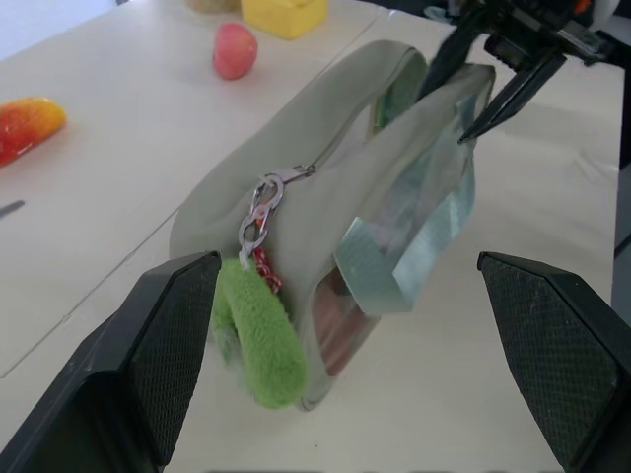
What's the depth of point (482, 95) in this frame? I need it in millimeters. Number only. 227
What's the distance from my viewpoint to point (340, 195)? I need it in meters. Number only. 0.177
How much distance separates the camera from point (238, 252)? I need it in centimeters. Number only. 16.7
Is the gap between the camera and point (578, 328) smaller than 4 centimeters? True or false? false
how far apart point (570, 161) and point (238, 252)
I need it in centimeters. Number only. 43.5
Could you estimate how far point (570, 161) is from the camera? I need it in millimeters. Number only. 441
